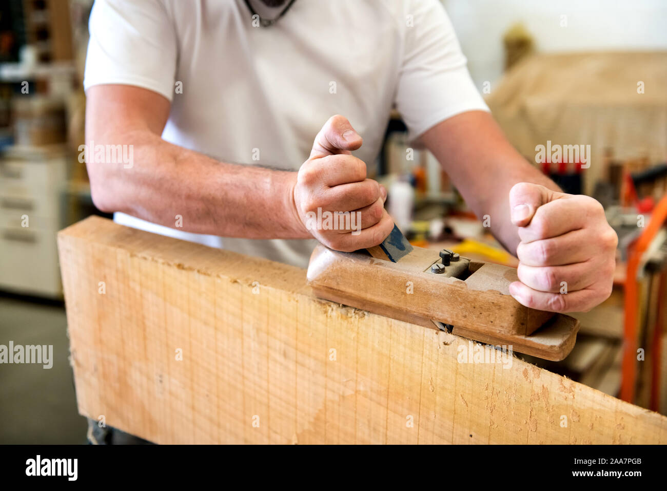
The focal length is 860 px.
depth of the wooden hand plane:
0.675 meters
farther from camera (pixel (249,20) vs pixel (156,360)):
pixel (249,20)
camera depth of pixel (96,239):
0.812 meters
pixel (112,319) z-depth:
0.814 meters
